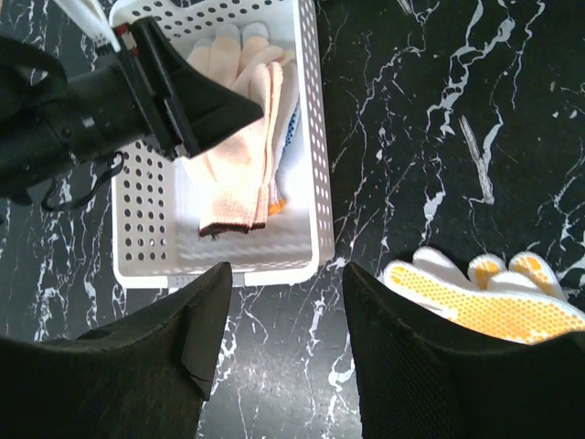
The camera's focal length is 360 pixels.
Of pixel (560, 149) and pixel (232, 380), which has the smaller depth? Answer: pixel (560, 149)
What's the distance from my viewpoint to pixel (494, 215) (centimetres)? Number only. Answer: 30.1
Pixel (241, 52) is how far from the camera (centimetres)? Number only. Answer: 37.7
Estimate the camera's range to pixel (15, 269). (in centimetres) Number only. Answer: 53.7
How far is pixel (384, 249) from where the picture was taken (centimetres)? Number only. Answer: 33.4
